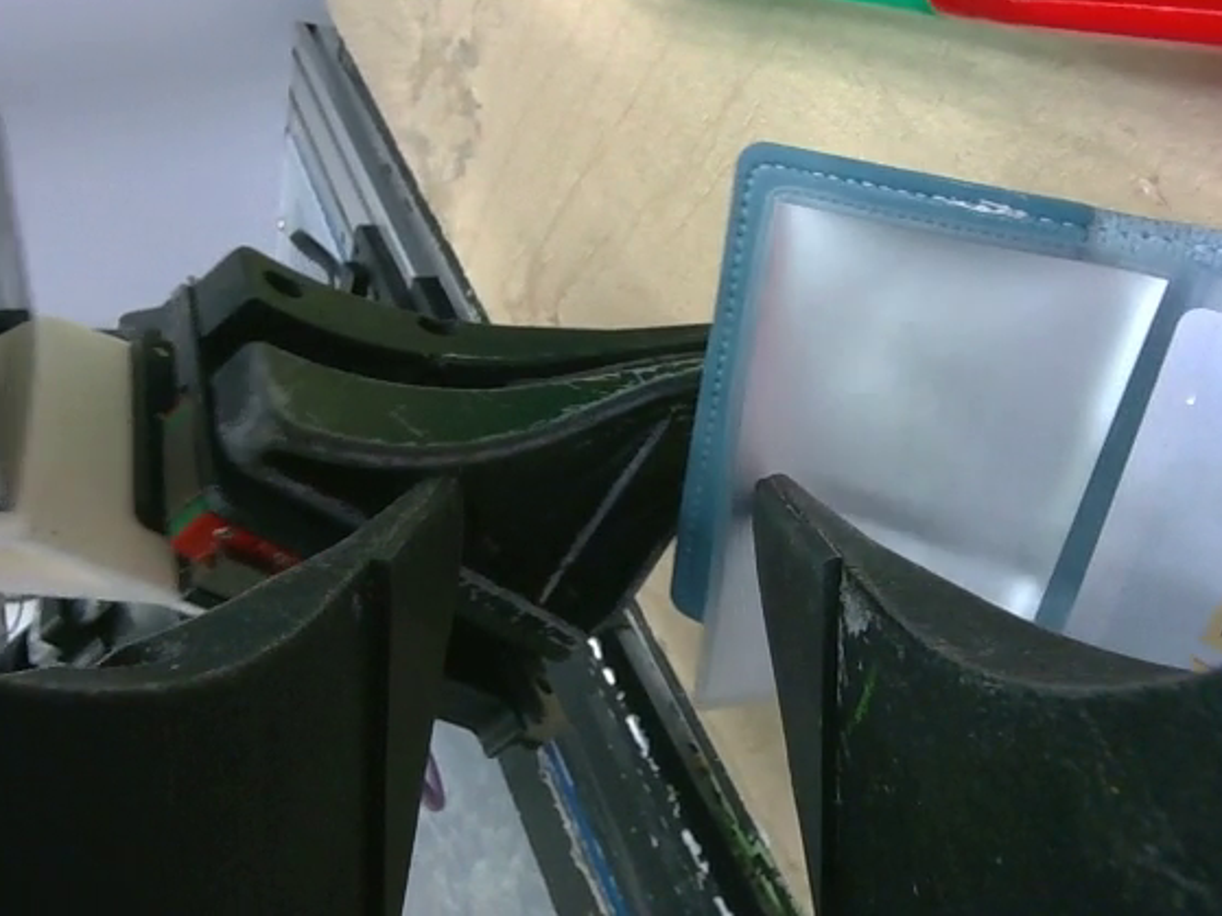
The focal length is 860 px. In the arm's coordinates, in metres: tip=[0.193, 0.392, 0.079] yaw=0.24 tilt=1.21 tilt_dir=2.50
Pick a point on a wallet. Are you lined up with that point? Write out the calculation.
Wallet: pixel (1039, 390)
Where the gripper would land if lowered vertically: (606, 493)
Offset right in the picture ≈ 0.047 m
Offset up in the picture ≈ 0.018 m
Picture right, in the arm's axes = (cos(yaw), sin(yaw)) = (cos(0.24), sin(0.24)) = (0.971, 0.238)
Picture up, in the arm's axes = (-sin(yaw), cos(yaw)) = (-0.238, 0.971)
Move = offset right · picture right + offset up · picture up = 0.047 · (0.971, 0.238) + 0.018 · (-0.238, 0.971) = (0.041, 0.029) m
Goal = tip + move = (0.193, 0.392) + (0.041, 0.029) = (0.234, 0.421) m
Length of the move = √(0.041² + 0.029²) = 0.050 m
Lined up (within 0.02 m)? 0.050 ≥ 0.02, so no
